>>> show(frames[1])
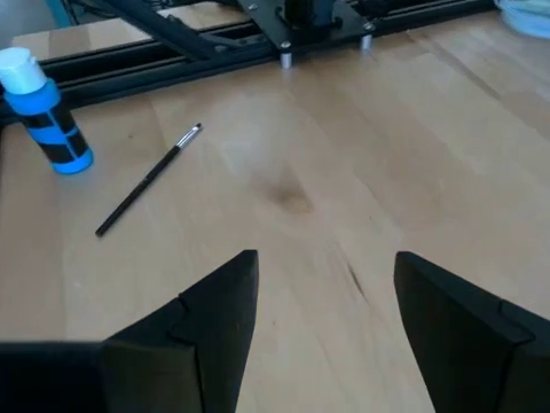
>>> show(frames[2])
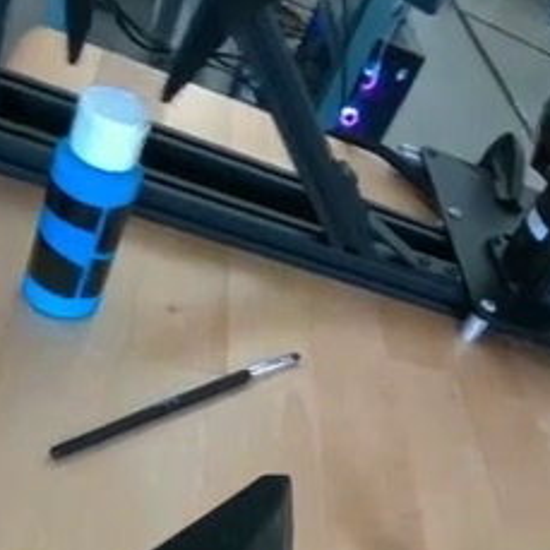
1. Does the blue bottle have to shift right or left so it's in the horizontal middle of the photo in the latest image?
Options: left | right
right
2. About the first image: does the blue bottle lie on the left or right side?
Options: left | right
left
